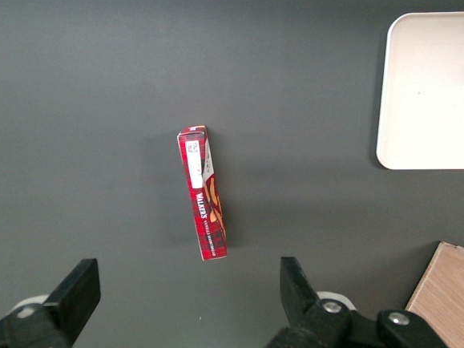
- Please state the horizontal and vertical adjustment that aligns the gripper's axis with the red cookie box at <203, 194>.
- right by 5 millimeters, down by 55 millimeters
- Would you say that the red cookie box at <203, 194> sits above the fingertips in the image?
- yes
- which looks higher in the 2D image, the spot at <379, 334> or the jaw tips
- the jaw tips
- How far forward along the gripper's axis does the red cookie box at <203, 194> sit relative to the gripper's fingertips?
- 316 millimeters
